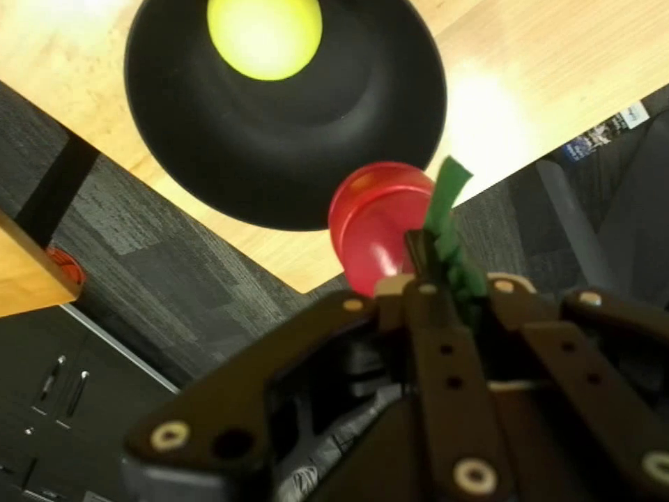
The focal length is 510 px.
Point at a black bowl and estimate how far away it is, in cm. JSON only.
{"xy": [259, 143], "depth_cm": 34.0}
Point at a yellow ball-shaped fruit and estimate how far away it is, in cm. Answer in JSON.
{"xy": [265, 32], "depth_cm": 25.0}
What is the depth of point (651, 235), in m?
1.02
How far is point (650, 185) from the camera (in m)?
1.05
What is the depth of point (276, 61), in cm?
26.3
